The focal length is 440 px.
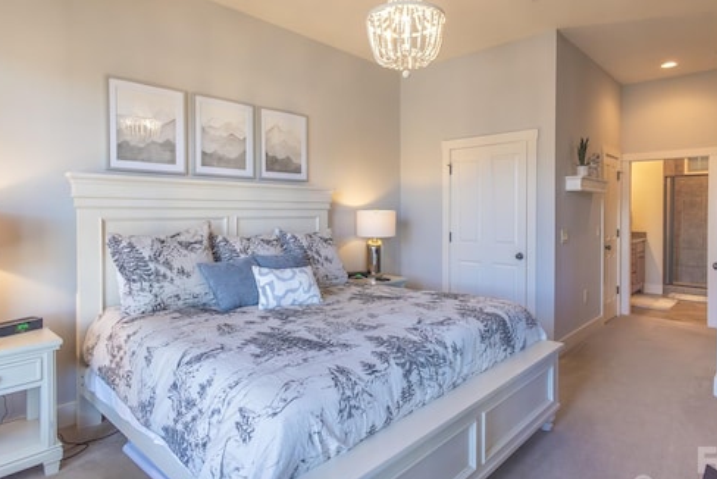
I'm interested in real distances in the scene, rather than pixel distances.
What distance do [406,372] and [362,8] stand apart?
287 cm

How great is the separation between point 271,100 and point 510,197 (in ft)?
7.85

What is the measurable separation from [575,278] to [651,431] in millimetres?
1914

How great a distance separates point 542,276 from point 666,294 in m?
4.36

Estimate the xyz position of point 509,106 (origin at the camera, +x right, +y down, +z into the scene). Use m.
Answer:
(1.46, -1.29, 4.11)

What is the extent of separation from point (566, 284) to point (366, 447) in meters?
3.25

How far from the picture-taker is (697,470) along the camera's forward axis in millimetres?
2238

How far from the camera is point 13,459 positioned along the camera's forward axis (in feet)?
7.38

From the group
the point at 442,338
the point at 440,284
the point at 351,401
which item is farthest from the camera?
the point at 440,284

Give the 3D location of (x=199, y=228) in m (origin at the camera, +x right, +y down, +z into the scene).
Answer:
(-1.12, -0.08, 3.15)

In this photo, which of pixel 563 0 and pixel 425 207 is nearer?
pixel 563 0

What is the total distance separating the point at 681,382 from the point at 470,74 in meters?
3.30

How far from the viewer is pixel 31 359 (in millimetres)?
2273

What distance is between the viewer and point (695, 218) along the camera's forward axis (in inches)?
272

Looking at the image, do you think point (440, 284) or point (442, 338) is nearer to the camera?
point (442, 338)

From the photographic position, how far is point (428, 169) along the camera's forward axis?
4807mm

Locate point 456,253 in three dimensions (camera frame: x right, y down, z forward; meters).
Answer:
(1.05, 0.14, 4.63)

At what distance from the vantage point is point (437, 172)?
473cm

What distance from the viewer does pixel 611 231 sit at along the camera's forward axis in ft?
17.4

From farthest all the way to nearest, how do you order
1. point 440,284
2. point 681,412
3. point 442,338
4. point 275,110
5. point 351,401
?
1. point 440,284
2. point 275,110
3. point 681,412
4. point 442,338
5. point 351,401

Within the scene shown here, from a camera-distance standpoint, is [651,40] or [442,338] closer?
[442,338]

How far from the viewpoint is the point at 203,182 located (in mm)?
3295

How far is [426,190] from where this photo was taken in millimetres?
4838
